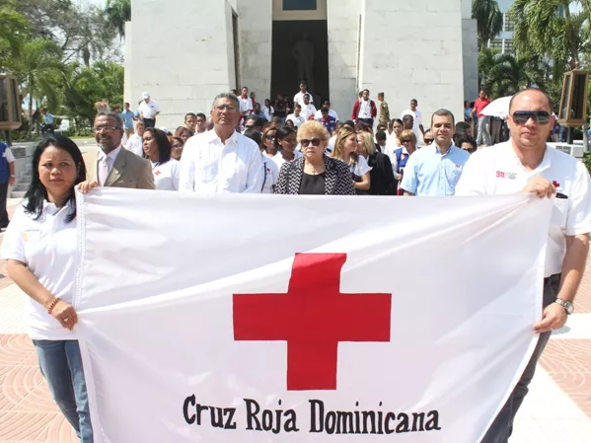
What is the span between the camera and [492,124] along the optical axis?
55.5ft

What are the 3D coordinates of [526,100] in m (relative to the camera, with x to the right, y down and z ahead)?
(0.97, -0.51, 2.67)

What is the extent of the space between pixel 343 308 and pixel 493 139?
15.4 metres

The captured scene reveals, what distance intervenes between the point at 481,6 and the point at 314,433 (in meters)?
48.5

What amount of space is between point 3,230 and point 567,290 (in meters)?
9.55

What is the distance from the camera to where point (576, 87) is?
1218 centimetres

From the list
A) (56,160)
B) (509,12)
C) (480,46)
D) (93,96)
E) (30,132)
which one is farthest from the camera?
(480,46)

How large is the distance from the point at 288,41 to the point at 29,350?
2451 cm

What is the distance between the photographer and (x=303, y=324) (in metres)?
2.77

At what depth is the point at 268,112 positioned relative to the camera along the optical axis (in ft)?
59.9

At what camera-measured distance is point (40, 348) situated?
8.97 ft

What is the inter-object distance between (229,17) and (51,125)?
20.4 feet

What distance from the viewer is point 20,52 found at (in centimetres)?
1876

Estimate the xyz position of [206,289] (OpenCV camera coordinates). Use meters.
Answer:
(-0.39, 0.30, 2.77)

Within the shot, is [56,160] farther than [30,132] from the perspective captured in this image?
No

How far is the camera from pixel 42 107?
77.5 ft

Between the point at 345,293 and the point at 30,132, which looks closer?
the point at 345,293

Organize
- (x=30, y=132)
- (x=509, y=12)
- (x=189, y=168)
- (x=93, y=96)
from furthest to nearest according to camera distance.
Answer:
(x=93, y=96)
(x=30, y=132)
(x=509, y=12)
(x=189, y=168)

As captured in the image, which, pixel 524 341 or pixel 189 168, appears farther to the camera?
pixel 189 168

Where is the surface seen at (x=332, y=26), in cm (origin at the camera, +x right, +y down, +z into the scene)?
(125, -670, 2179)

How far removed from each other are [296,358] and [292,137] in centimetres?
363

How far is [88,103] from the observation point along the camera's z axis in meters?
33.9

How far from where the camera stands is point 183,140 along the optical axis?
24.6 ft
